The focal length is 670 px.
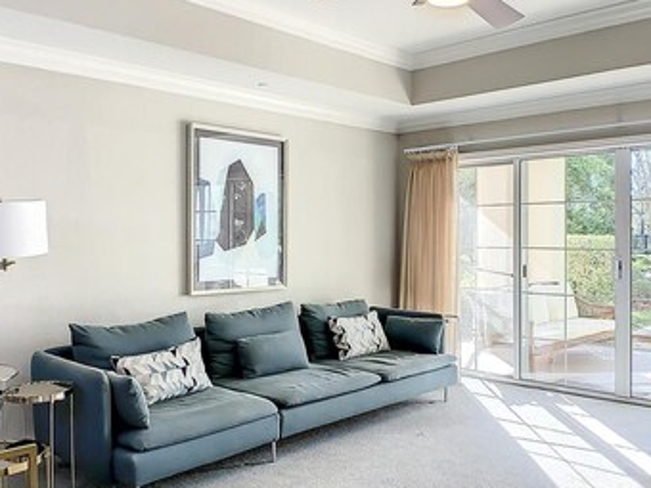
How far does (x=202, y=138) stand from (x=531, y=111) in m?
2.72

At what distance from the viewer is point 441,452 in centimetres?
412

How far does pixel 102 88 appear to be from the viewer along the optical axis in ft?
14.3

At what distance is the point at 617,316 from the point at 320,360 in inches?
93.4

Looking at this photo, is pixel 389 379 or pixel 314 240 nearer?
pixel 389 379

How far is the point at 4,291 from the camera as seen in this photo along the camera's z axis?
12.8ft

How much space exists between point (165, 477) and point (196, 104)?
2.64m

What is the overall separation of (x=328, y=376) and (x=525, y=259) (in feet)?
7.67

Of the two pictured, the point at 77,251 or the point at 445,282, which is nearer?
the point at 77,251

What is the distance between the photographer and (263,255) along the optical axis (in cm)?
527

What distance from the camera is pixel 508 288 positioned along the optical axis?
5.96 meters

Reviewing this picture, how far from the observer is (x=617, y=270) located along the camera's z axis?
206 inches

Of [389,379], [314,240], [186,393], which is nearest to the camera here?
[186,393]

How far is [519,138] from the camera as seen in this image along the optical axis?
571 centimetres

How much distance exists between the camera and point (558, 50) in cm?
463

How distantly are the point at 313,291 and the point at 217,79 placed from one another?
1987mm

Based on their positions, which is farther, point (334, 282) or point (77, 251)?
point (334, 282)

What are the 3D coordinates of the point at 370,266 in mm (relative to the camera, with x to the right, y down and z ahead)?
(429, 221, 6293)

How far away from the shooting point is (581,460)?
391cm

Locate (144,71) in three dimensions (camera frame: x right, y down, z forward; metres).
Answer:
(-1.18, -1.13, 4.46)

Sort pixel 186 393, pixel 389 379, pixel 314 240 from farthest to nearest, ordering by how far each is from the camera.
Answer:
pixel 314 240, pixel 389 379, pixel 186 393

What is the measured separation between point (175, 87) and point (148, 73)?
0.25 meters

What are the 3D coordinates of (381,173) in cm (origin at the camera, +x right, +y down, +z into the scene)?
(55, -67, 641)
